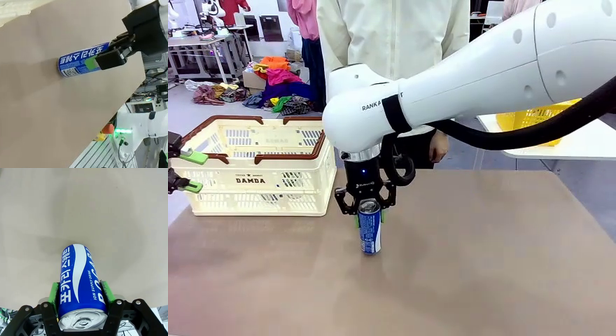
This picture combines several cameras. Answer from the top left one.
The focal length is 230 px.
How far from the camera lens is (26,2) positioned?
0.859 ft

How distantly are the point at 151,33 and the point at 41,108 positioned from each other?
258 millimetres

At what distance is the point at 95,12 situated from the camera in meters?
0.724

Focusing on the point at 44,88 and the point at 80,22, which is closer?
the point at 44,88

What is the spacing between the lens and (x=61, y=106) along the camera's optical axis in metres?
0.512

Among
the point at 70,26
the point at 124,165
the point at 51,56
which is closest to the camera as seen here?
the point at 51,56

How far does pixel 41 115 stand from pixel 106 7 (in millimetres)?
509

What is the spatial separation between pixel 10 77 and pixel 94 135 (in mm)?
310

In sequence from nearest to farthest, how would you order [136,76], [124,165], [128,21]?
[128,21] → [136,76] → [124,165]

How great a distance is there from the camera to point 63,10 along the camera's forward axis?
22.52 inches

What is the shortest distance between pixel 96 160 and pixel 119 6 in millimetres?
636

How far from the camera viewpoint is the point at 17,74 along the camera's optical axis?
0.416 meters

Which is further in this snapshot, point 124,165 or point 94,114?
point 124,165

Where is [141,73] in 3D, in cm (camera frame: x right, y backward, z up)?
(26.7, -103.5, 5.0)

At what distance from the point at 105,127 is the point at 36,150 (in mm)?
399

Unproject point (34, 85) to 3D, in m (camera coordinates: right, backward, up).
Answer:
(-0.098, -0.450, -0.002)

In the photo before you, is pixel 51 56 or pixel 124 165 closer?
pixel 51 56

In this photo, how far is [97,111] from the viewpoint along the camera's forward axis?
646mm

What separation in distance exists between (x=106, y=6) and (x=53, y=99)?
1.534ft

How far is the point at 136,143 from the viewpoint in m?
0.985

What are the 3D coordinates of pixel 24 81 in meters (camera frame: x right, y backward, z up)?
(-0.114, -0.426, 0.006)

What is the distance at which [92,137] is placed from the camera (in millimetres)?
607

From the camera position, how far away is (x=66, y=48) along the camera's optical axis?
56.0cm
